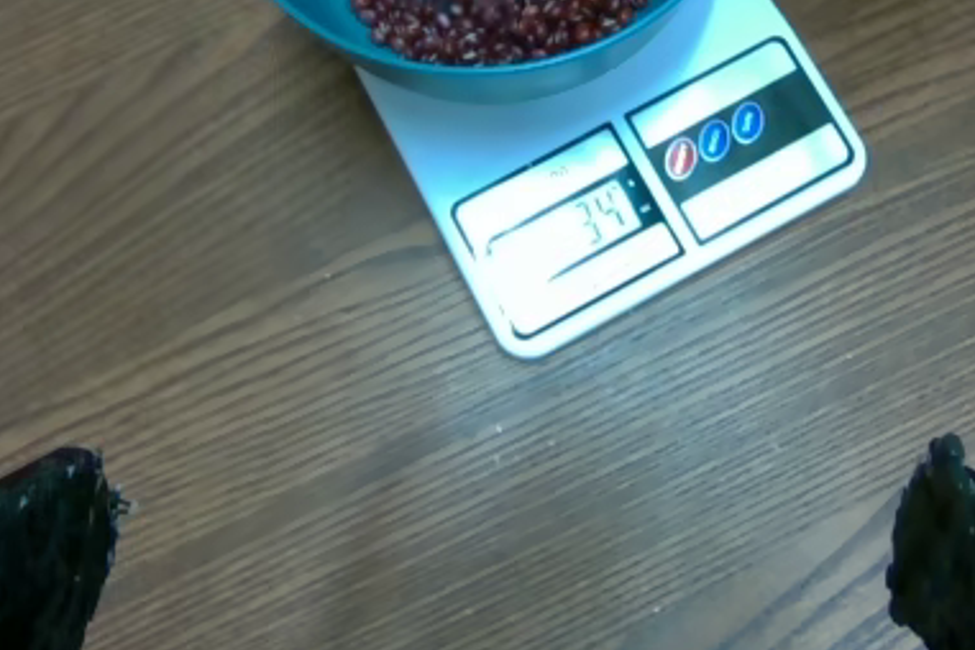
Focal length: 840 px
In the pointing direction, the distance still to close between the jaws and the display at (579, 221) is 197 mm.
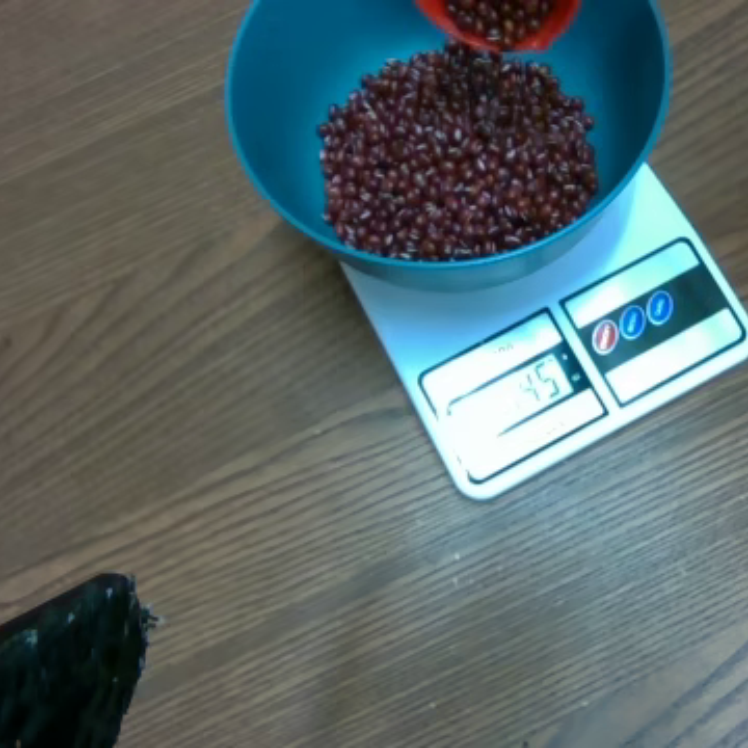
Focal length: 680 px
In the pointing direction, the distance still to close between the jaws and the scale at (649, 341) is 210 mm.
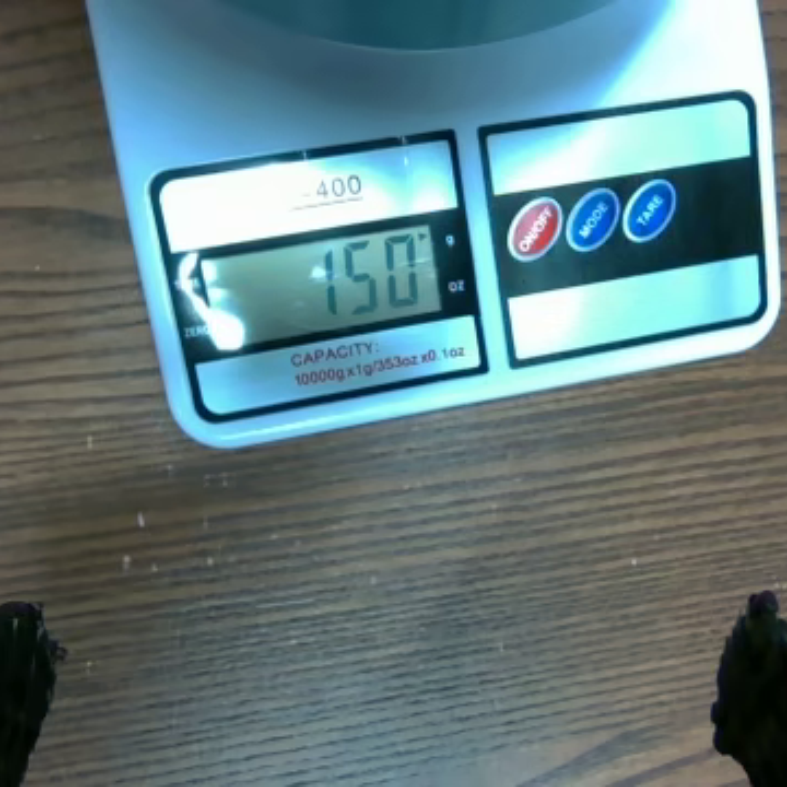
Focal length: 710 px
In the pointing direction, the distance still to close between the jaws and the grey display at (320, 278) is 85 mm.
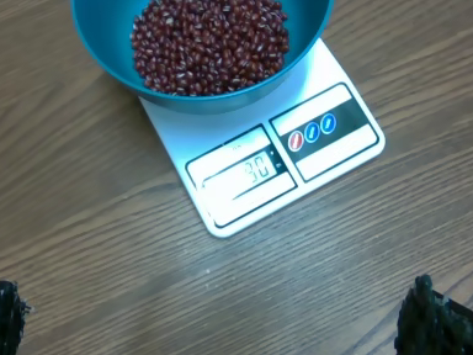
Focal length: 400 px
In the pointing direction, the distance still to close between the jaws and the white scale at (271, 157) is 203 mm.
